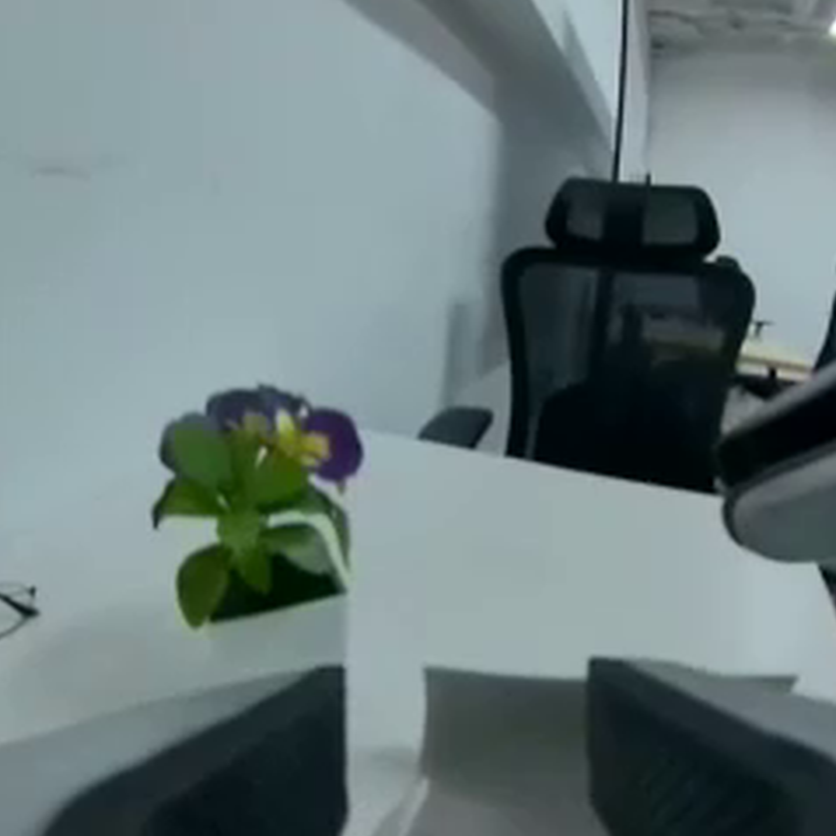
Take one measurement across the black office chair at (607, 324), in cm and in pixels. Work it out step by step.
Actual size: about 46.7 cm
Edge pixels: (502, 307), (740, 346)
Size in pixels = sqrt((740 - 502)^2 + (346 - 307)^2) = 241 px
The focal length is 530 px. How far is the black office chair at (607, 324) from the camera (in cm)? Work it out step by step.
Depth = focal length * actual size / size in pixels = 530 * 46.7 / 241 = 102.7 cm
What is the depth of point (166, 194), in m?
0.432
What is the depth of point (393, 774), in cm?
20.5
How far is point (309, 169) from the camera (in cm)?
60.3
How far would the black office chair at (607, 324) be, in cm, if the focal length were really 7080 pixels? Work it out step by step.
Depth = focal length * actual size / size in pixels = 7080 * 46.7 / 241 = 1371.9 cm
